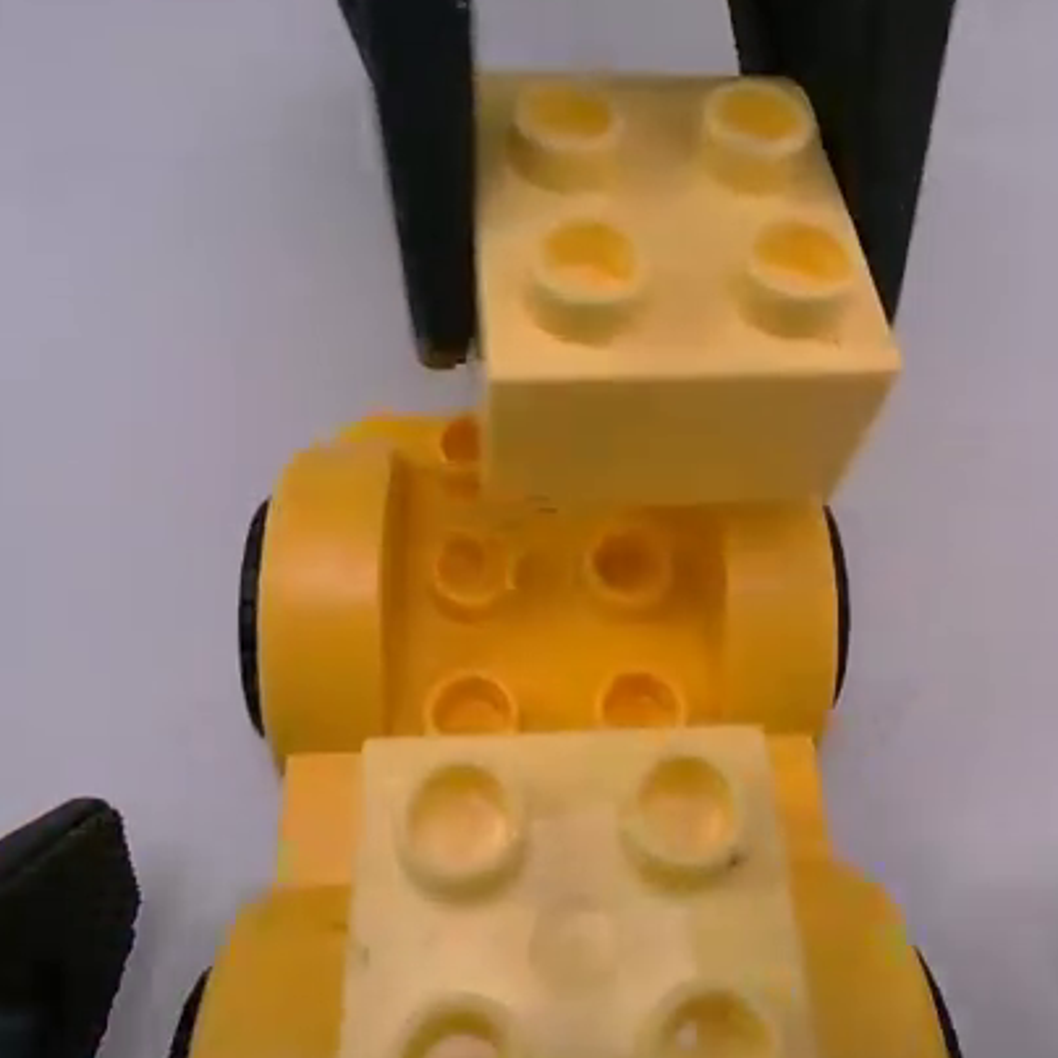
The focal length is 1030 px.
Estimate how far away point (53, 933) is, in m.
0.083
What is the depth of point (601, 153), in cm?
8.6
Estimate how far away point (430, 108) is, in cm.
7.8
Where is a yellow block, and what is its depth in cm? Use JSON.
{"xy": [574, 923], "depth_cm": 7.2}
